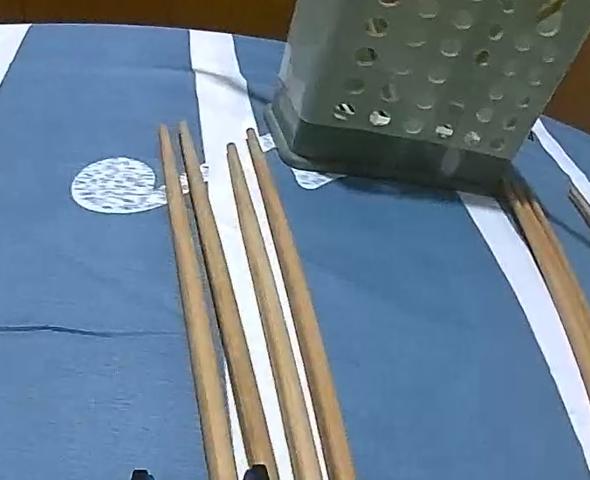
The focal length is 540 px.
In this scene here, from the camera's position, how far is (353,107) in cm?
23.8

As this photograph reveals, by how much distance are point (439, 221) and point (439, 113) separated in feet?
0.169

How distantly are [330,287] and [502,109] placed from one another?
0.138 metres

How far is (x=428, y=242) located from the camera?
0.236m

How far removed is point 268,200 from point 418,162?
90 mm

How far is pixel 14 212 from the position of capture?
0.591 ft

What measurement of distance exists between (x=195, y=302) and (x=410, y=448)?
0.270 ft

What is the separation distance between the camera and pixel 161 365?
15.0 centimetres

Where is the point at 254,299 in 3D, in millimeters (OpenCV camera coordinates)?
(-14, 20, 181)

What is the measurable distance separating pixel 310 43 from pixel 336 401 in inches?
6.00

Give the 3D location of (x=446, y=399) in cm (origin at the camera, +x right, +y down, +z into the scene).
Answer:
(5.2, 5.1, 17.2)

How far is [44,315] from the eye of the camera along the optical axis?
0.495 feet

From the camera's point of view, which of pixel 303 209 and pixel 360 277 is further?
pixel 303 209

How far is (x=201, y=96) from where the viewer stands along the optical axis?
279 mm

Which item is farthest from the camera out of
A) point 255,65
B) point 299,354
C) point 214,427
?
point 255,65

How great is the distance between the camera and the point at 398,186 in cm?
26.5

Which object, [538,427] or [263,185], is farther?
[263,185]

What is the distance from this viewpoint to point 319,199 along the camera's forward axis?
0.236 meters

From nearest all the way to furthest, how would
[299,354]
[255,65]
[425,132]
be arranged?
[299,354], [425,132], [255,65]

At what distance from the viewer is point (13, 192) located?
0.188 metres

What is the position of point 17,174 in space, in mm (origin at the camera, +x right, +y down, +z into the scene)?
(-110, -30, 197)

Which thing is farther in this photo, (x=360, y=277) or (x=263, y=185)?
(x=263, y=185)

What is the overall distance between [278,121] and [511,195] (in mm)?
135
